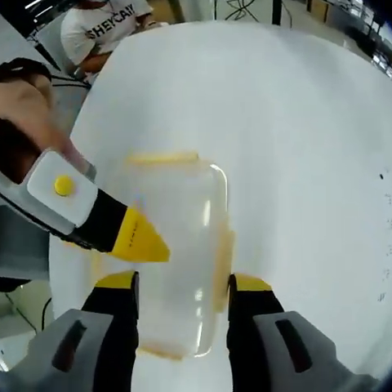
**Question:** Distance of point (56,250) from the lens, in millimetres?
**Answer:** 218 millimetres.

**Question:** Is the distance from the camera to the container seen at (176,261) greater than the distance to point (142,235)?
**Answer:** Yes.

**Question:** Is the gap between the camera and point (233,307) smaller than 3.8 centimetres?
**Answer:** No.

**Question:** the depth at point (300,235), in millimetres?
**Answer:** 178 millimetres.

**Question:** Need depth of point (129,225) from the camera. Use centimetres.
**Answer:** 8.3 centimetres.

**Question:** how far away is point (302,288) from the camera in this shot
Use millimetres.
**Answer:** 162 millimetres.

